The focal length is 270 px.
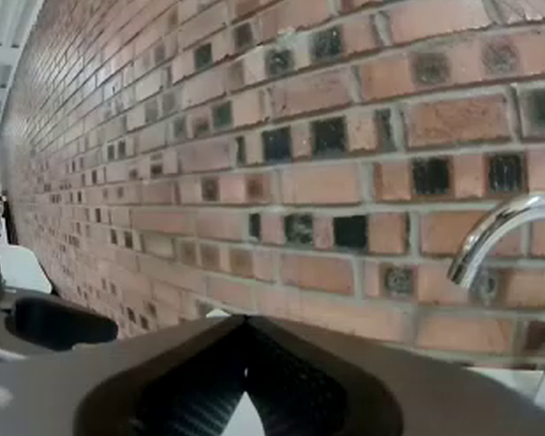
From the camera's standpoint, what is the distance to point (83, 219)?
848 mm

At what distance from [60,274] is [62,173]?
0.640 m

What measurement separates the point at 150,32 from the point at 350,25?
1.511 feet

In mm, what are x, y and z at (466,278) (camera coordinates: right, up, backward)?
(158, -51, -195)

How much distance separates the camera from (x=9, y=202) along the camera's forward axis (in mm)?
2662

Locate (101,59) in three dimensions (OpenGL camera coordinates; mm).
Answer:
(-517, 478, -627)

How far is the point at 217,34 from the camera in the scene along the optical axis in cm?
38.5

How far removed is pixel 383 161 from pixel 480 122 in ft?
0.375

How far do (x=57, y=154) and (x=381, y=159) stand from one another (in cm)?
130.2

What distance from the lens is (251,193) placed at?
409mm

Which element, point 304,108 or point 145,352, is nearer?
point 145,352

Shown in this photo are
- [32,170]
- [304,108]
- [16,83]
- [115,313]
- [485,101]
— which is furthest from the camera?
[16,83]

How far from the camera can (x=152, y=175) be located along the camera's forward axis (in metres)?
0.547

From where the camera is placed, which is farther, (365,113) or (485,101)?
(365,113)

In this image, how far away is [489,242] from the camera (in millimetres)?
182

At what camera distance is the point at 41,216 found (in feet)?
4.369

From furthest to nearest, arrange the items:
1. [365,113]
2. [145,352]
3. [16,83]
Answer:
[16,83] > [365,113] > [145,352]

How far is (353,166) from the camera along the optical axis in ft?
1.042

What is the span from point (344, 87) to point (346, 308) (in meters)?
0.288

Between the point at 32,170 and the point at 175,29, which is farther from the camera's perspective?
the point at 32,170

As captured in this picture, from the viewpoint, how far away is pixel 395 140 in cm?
28.5

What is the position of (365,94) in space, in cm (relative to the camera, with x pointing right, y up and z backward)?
(11.4, 14.4, -29.1)

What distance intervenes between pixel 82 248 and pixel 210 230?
787 mm
